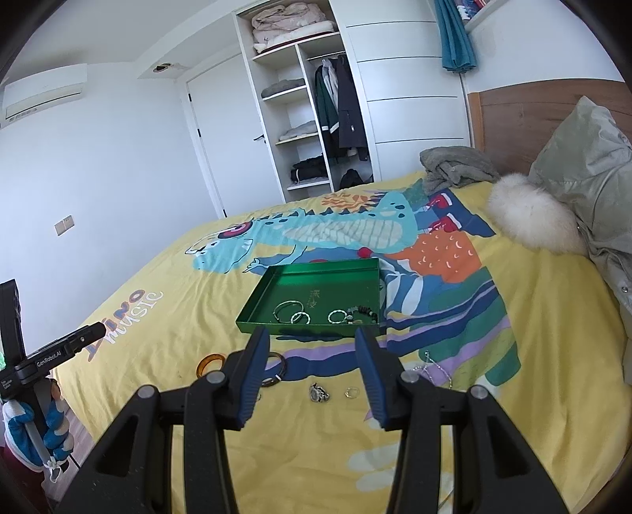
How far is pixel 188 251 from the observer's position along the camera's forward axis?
1088 millimetres

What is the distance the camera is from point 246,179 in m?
2.422

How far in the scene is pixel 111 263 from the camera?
1.433m

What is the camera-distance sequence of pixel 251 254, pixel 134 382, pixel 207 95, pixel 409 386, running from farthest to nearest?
pixel 207 95 → pixel 251 254 → pixel 134 382 → pixel 409 386

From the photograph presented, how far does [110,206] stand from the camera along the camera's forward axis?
1406 millimetres

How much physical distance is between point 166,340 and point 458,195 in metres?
0.992

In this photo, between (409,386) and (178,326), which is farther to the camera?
(178,326)

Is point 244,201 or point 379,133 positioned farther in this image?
point 244,201

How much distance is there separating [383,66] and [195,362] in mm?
1791

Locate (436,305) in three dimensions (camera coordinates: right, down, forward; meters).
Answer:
(0.241, 0.076, 0.424)

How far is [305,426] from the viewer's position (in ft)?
1.007

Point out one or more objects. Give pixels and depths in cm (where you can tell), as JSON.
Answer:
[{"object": "dark bead bracelet", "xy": [362, 314]}, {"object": "small ring", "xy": [350, 392]}, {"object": "white fur cushion", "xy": [533, 216]}, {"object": "thin chain", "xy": [444, 371]}, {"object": "grey cloth", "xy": [454, 166], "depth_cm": 70.8}, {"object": "pale jacket", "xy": [589, 166]}]

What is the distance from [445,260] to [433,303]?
0.425 ft

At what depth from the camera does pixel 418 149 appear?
1386mm

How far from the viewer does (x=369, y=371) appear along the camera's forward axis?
0.089 metres

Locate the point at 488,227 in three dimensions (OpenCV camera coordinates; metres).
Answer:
(0.417, -0.093, 0.461)

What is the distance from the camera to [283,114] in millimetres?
1816

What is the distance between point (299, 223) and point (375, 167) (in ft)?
2.908
